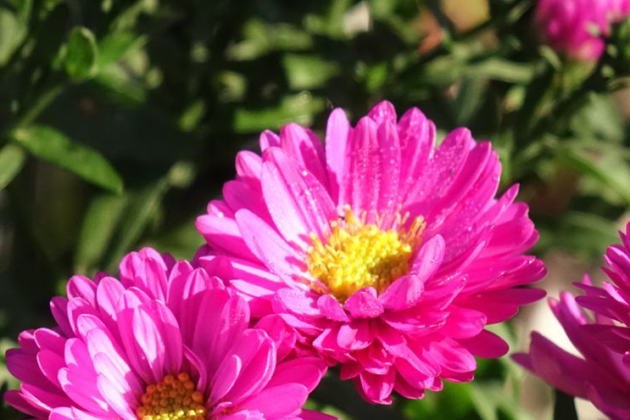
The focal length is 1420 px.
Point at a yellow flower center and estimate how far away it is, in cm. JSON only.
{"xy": [361, 254], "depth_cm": 15.3}
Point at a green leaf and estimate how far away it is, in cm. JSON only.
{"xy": [69, 155], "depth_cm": 17.7}
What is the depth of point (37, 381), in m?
0.13
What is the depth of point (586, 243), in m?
0.21
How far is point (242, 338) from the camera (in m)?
0.13
